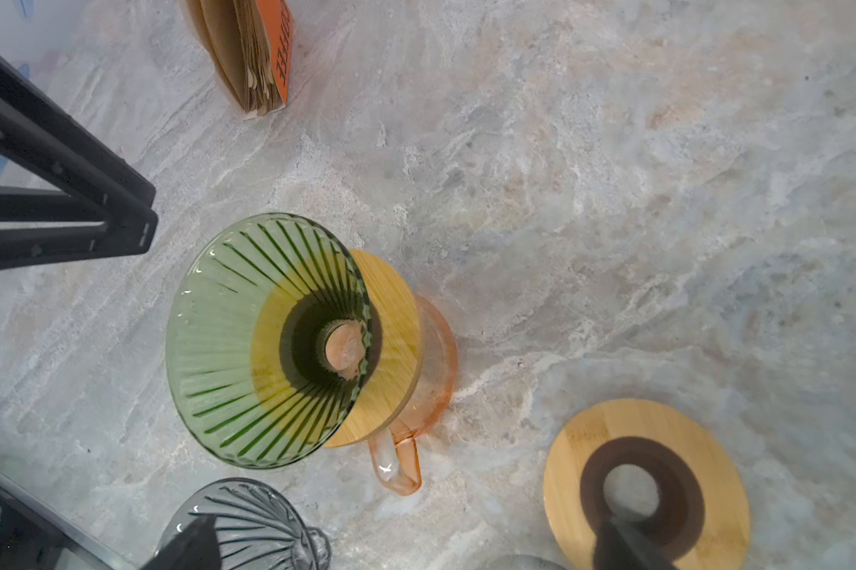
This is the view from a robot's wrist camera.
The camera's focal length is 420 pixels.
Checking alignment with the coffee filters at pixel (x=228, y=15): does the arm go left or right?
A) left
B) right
A) left
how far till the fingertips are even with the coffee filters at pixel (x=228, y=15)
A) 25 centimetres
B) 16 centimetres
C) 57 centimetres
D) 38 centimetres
D) 38 centimetres
